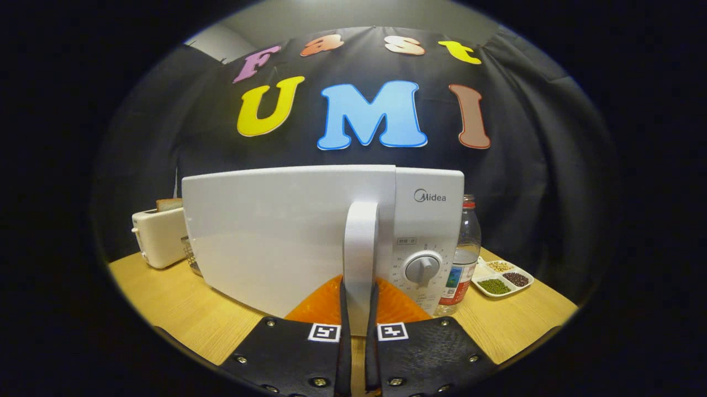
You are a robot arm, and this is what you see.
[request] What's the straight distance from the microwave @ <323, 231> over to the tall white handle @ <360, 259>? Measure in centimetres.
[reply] Straight line: 4.8 cm.
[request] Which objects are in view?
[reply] Microwave, toaster, bottle, divided dish, table, colourful letters, black curtain, gripper
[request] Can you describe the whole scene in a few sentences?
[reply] A white microwave with a tall handle and a round dial stands on a light wooden table, with a gripper's two fingers at its handle. A white toaster is to the left, and a bottle and a divided white dish of small beans or grains are to the right. Behind them, colourful letters spelling "Fast UMI" hang on a black curtain.
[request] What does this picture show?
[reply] It shows a fisheye view of a gripper at the handle of a white microwave on a wooden table.
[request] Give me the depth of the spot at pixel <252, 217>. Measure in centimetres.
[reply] 15.7 cm.
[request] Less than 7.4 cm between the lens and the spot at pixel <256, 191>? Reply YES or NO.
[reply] NO.
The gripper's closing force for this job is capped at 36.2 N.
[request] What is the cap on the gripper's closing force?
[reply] 36.2 N
